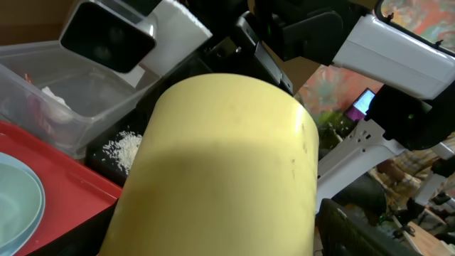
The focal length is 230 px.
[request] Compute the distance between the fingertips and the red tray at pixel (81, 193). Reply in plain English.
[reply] My estimate: 369 mm.
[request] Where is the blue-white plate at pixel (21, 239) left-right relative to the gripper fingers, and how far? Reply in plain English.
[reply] Best guess: 249 mm to the left.
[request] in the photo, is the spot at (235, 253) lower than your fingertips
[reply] Yes.
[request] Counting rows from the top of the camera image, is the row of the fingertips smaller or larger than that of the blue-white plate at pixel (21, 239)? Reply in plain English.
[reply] The row number is smaller for the fingertips.
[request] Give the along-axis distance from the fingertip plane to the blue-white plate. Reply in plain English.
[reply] I'd say 118 mm.
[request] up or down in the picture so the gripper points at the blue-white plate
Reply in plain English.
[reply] Move down in the image.
